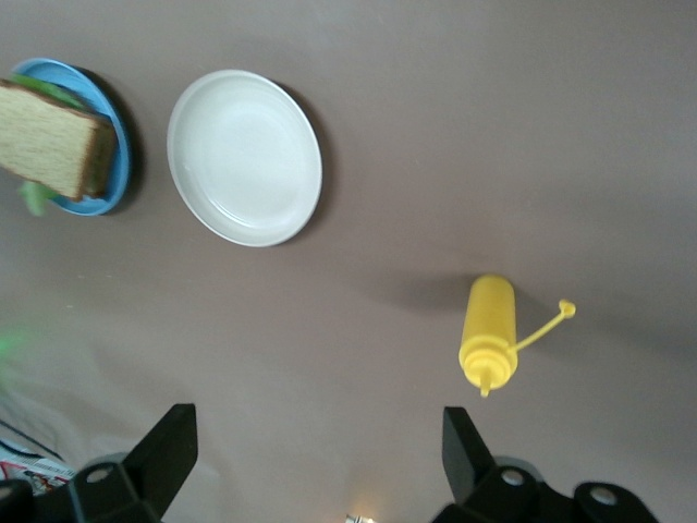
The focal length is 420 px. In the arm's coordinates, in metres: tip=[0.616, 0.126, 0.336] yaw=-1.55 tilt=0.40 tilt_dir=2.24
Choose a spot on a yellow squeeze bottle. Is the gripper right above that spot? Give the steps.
Yellow squeeze bottle: pixel (488, 328)
Spot straight below the gripper: (436, 216)
Offset right in the picture ≈ 0.064 m
Offset up in the picture ≈ -0.068 m
Picture right, in the arm's axes = (cos(yaw), sin(yaw)) = (cos(-1.55), sin(-1.55)) = (0.021, -1.000)
Picture up, in the arm's axes = (-sin(yaw), cos(yaw)) = (1.000, 0.021)
Move = offset right × picture right + offset up × picture up = 0.064 × (0.021, -1.000) + (-0.068) × (1.000, 0.021) = (-0.067, -0.065) m
Target = tip + move = (0.616, 0.126) + (-0.067, -0.065) = (0.549, 0.061) m
Distance to move = √((-0.067)² + (-0.065)²) = 0.093 m
Lined up (within 0.02 m)? 0.093 ≥ 0.02, so no
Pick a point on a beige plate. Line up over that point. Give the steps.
Beige plate: pixel (244, 157)
Spot straight below the gripper: (436, 216)
Offset right in the picture ≈ -0.230 m
Offset up in the picture ≈ 0.058 m
Picture right, in the arm's axes = (cos(yaw), sin(yaw)) = (cos(-1.55), sin(-1.55)) = (0.021, -1.000)
Picture up, in the arm's axes = (-sin(yaw), cos(yaw)) = (1.000, 0.021)
Move = offset right × picture right + offset up × picture up = -0.230 × (0.021, -1.000) + 0.058 × (1.000, 0.021) = (0.053, 0.231) m
Target = tip + move = (0.616, 0.126) + (0.053, 0.231) = (0.669, 0.357) m
Distance to move = √(0.053² + 0.231²) = 0.237 m
Lined up to begin with (within 0.02 m)? 0.237 ≥ 0.02, so no
